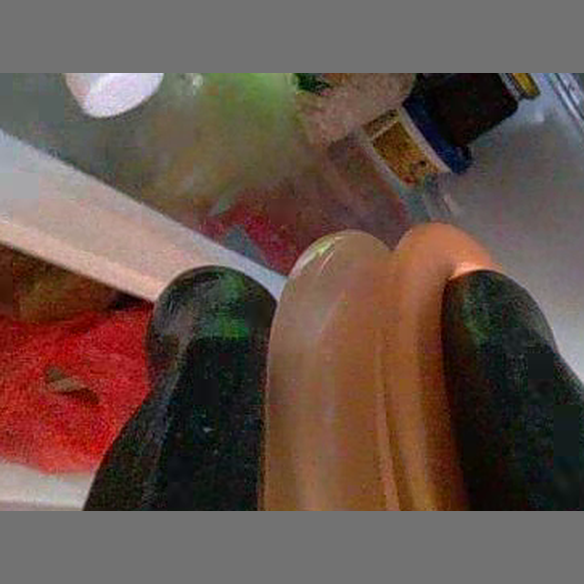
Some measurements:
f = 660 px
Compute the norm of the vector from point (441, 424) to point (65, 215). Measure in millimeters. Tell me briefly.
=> ~154 millimeters
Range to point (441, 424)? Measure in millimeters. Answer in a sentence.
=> Its depth is about 73 millimeters.
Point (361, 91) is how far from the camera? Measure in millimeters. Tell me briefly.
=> Roughly 430 millimeters.
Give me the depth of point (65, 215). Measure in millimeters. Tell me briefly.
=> Estimated at 196 millimeters.
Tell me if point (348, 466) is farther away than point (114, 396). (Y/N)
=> N
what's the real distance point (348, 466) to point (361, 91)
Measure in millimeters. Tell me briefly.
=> approx 388 millimeters
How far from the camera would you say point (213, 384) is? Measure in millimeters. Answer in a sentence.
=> That's 70 millimeters.
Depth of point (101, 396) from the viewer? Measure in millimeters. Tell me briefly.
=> About 354 millimeters from the camera.
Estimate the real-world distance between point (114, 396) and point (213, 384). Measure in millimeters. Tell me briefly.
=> roughly 301 millimeters
